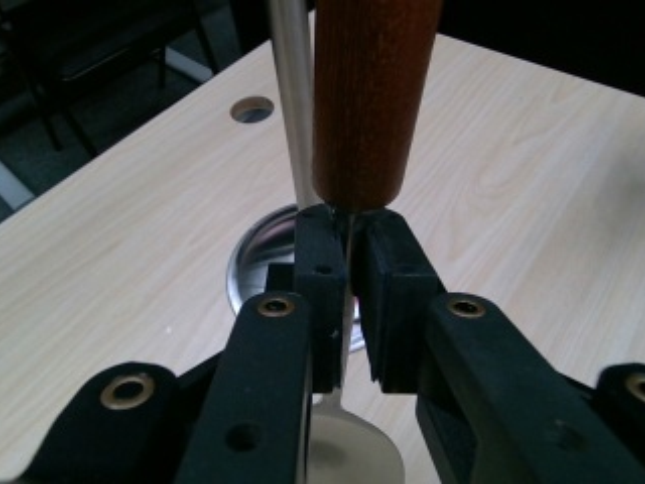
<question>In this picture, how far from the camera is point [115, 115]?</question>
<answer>61.7 inches</answer>
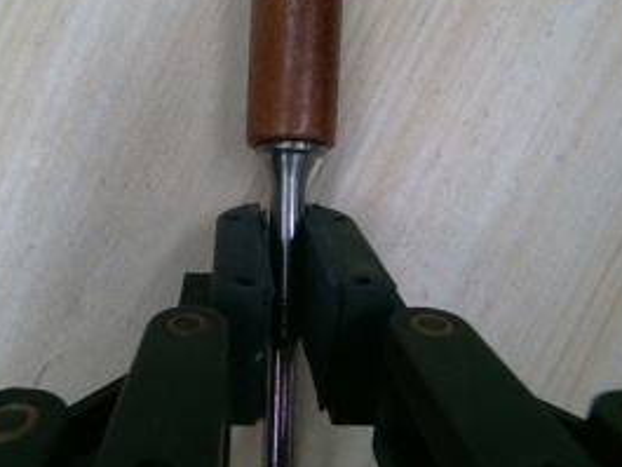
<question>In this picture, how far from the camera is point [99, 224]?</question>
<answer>4.2 inches</answer>
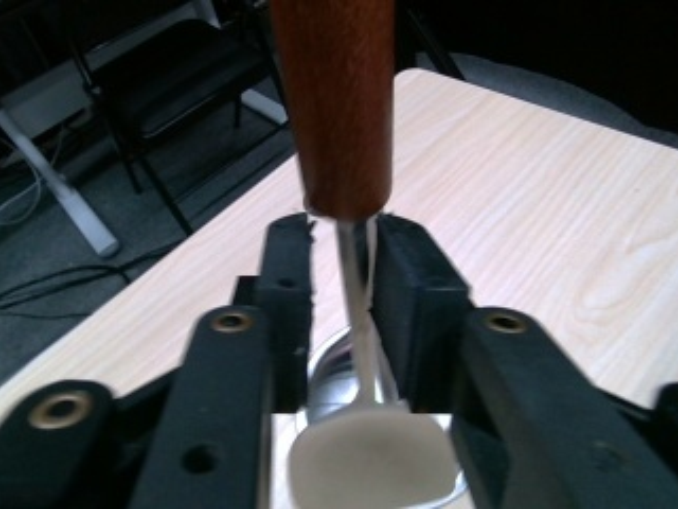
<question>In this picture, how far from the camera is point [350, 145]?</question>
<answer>3.3 inches</answer>
